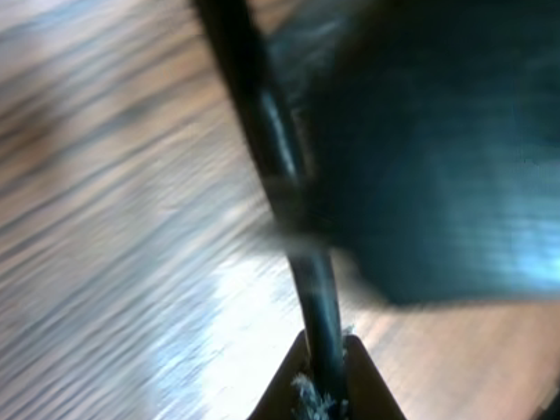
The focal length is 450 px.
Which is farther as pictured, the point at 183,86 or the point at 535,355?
the point at 535,355

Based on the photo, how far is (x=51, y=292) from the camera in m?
0.14

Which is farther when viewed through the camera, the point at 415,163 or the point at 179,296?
the point at 179,296

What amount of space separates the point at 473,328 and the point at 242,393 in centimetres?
14.1

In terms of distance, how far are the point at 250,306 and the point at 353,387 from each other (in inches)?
4.21

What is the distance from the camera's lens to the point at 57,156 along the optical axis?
13.2 centimetres

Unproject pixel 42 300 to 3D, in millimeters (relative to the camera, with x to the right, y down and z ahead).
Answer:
(-68, 26, 138)

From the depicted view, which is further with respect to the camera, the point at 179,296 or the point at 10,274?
the point at 179,296

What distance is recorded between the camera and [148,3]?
0.438ft

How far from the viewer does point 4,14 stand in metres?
0.12

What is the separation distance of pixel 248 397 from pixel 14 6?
0.15 metres

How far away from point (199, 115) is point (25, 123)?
0.05 metres

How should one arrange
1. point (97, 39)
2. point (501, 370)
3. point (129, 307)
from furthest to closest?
point (501, 370), point (129, 307), point (97, 39)

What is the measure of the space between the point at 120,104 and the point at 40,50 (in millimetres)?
23

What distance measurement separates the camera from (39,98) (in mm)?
127

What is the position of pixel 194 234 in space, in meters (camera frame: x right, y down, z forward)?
(-0.028, 0.008, 0.156)

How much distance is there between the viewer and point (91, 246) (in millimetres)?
141

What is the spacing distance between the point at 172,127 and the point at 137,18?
0.03 metres

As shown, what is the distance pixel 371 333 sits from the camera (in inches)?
8.13

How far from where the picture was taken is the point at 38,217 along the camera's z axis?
13.3 centimetres

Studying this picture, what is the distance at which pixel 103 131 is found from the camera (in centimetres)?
13.6

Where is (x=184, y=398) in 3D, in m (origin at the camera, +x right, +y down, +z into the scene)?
(-0.033, 0.067, 0.168)

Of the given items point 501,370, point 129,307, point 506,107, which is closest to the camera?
point 506,107
